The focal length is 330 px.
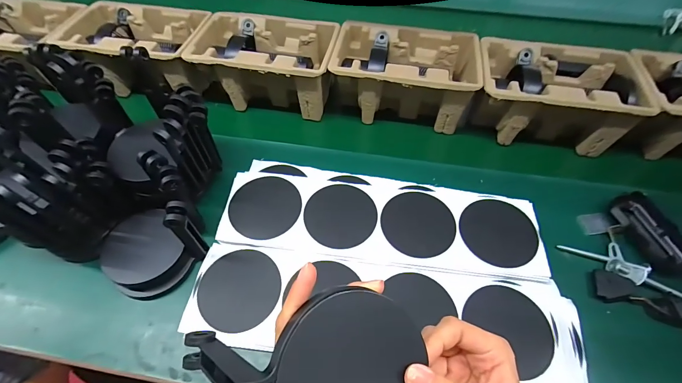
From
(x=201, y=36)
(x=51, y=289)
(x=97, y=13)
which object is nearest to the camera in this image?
(x=51, y=289)

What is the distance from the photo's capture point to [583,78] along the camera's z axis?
0.51 meters

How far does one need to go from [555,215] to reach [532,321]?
0.18m

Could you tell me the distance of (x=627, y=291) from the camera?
14.55 inches

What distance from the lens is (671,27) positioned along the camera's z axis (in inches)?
29.01

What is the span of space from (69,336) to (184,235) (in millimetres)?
179

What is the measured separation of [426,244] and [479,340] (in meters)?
0.18

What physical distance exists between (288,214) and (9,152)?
28.0 cm

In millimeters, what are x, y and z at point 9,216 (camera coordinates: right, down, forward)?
(-329, 25, 323)

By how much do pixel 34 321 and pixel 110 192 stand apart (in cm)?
16.9

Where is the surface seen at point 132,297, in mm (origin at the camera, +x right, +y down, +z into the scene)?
(-249, 127, 388)

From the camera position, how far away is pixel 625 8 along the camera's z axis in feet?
4.06

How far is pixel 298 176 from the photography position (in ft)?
1.58

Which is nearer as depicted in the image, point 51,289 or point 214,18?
point 51,289

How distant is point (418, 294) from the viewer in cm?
37.7

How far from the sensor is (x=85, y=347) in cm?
36.4

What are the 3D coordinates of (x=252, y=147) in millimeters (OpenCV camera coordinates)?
(-138, -68, 508)

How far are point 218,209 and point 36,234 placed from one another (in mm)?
189

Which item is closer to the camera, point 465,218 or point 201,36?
point 465,218

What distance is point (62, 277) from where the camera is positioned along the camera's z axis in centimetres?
40.3

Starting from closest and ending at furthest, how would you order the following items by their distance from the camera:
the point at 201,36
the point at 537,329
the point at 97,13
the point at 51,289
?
the point at 537,329 → the point at 51,289 → the point at 201,36 → the point at 97,13

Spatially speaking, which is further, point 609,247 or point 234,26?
point 234,26

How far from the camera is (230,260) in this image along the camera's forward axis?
15.67 inches
